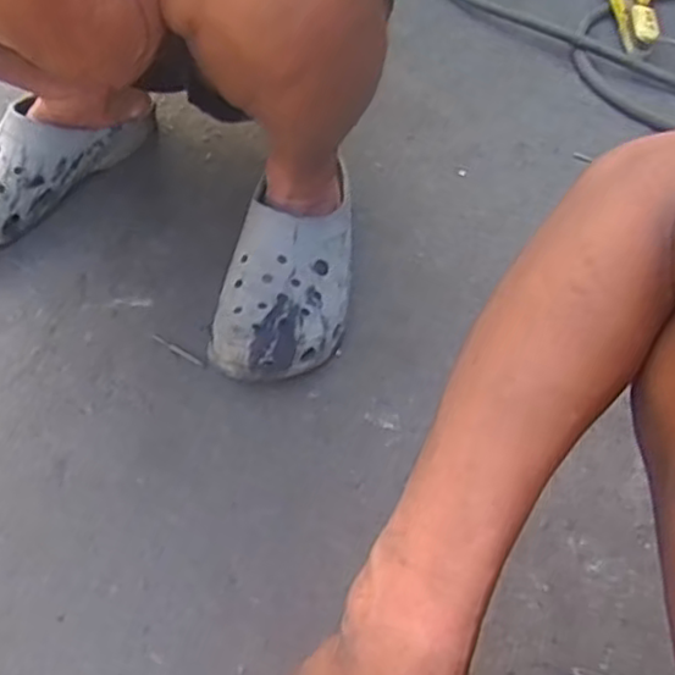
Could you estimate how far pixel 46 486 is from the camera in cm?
65.7

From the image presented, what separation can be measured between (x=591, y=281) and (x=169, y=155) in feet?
2.186

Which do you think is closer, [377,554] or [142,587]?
[377,554]

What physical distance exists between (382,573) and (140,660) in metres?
0.329

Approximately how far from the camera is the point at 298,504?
2.183 feet

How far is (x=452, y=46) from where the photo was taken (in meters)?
1.049

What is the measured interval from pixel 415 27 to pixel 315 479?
648 millimetres

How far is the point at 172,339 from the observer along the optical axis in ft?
2.439

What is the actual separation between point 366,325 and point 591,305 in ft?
1.502

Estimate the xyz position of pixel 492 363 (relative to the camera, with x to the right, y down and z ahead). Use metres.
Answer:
(0.064, 0.011, 0.333)

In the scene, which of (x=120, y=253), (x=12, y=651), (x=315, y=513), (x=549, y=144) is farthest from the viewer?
(x=549, y=144)

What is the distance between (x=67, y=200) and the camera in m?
0.844

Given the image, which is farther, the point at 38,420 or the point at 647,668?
the point at 38,420

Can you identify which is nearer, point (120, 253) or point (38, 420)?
point (38, 420)

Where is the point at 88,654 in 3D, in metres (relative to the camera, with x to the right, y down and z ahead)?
(-0.181, 0.231, 0.588)

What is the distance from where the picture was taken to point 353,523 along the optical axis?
2.152ft

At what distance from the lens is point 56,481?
0.661m

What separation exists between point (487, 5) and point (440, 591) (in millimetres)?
957

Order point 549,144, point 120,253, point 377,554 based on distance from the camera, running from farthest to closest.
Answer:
point 549,144, point 120,253, point 377,554

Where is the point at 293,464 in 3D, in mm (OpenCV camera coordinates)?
(-38, 108, 684)

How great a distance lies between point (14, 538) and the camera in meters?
0.633

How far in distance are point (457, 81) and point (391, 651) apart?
83.9 cm

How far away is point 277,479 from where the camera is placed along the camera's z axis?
67.6 cm
